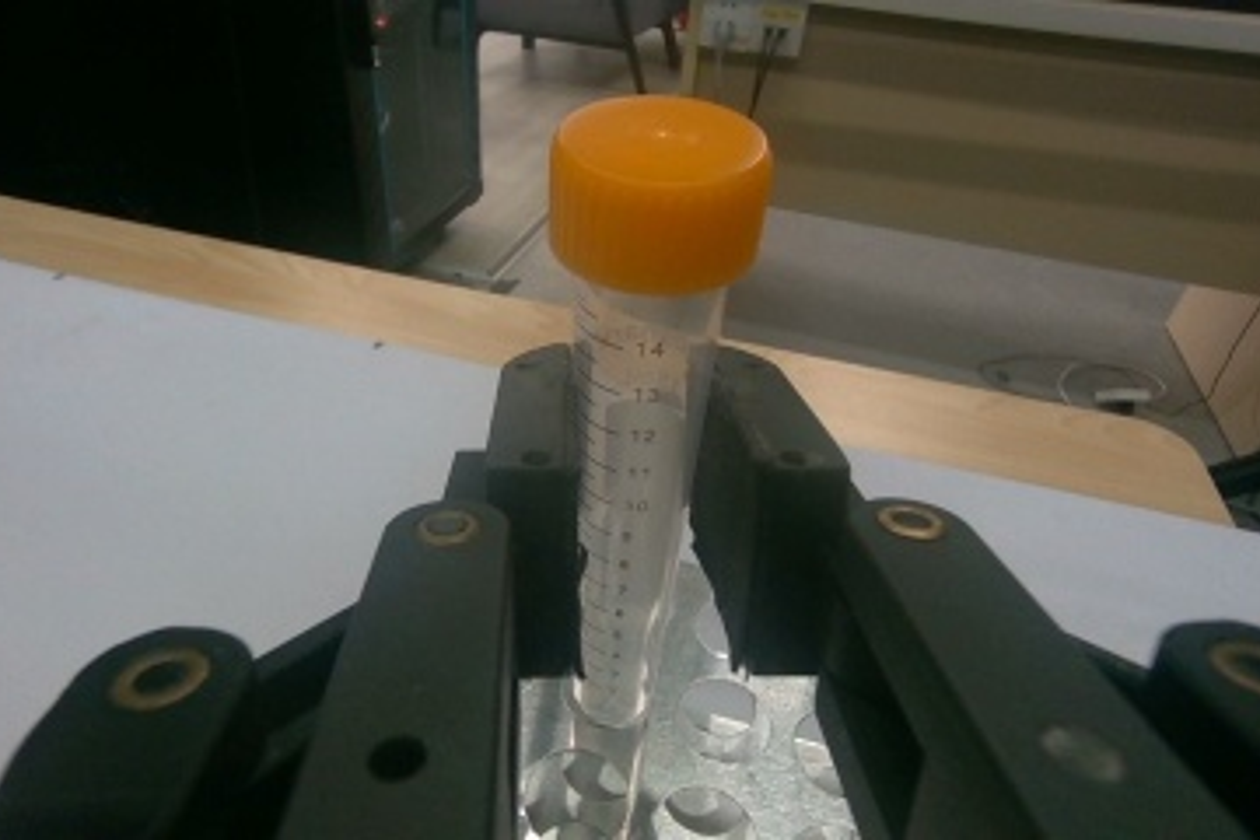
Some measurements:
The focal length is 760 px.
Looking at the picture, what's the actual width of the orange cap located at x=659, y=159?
1.9 cm
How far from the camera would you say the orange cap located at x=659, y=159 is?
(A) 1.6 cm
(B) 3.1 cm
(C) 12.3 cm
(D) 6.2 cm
D
